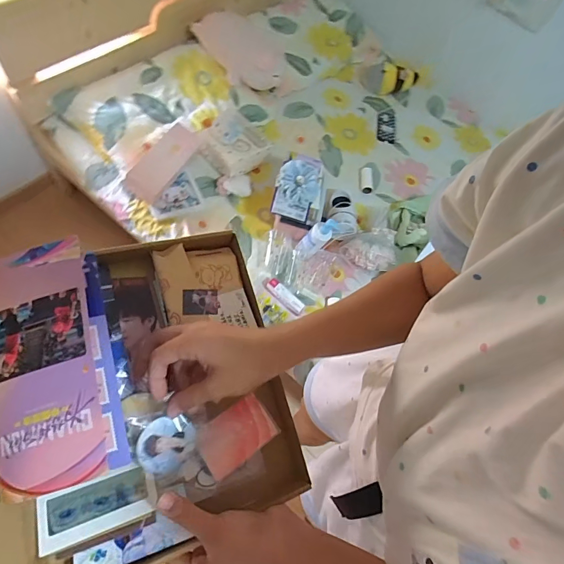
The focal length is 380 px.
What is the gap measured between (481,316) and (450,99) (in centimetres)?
168.8

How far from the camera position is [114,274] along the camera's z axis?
438 millimetres

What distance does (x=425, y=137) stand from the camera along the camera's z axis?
1552 mm

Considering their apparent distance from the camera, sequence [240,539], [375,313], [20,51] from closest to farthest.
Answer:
[240,539] < [375,313] < [20,51]

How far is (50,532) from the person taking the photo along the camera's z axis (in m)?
0.334

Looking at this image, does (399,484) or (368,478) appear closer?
(399,484)

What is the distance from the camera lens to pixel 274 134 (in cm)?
137.3

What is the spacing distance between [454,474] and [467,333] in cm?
9.9

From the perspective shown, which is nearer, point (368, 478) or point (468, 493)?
point (468, 493)

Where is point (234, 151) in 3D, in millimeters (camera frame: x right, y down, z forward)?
(-161, -445, 1280)

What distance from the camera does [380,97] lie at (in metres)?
1.585

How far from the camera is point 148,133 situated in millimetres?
1292

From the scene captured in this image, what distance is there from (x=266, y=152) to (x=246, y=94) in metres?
0.264

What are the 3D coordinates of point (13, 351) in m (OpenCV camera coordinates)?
(-0.232, 0.060, 0.325)

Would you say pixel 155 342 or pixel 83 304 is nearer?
pixel 83 304

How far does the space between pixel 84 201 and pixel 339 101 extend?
114.1 cm

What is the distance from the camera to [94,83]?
1.256m

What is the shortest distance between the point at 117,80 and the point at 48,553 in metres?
1.377

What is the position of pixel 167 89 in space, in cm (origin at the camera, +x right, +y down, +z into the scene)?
(-40.9, -69.1, 134.9)

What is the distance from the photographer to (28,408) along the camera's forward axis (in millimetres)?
309

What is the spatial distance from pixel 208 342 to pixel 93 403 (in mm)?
104

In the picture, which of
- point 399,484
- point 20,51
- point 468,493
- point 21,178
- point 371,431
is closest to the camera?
point 468,493

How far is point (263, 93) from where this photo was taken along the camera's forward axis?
1.456m
